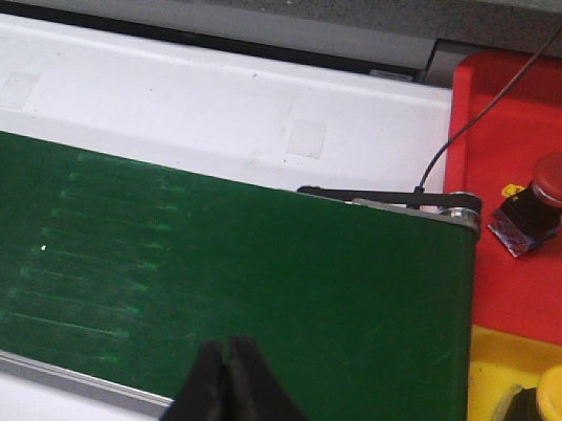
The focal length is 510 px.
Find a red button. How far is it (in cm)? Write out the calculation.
Location: (546, 183)
Edges: (545, 155), (545, 202)
Apparent size = 202 − 155 = 47 px
Real size ≈ 3.1 cm
Depth = focal length × real size / apparent size = 510 × 3.1 / 47 = 33.6 cm
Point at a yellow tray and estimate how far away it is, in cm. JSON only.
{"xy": [510, 361], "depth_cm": 34.2}
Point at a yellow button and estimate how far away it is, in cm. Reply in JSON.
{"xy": [546, 402], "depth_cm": 26.3}
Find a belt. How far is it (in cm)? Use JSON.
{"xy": [207, 241], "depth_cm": 32.2}
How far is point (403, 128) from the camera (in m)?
0.451
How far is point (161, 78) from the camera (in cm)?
49.5
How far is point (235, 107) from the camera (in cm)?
47.2
